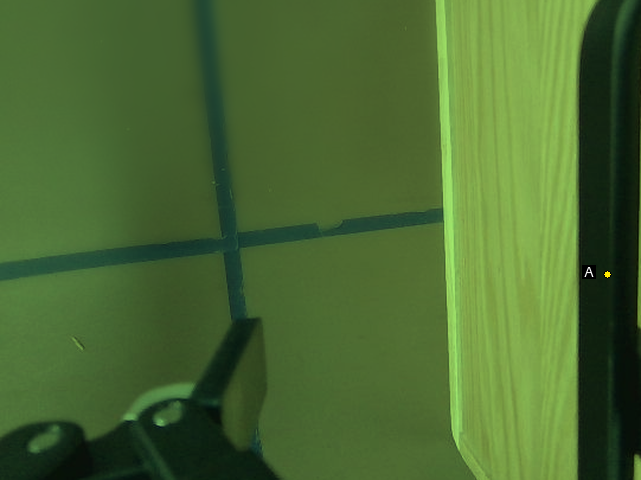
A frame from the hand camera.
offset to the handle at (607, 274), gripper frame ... Right by 0.038 meters, up by 0.029 meters, back by 0.030 meters
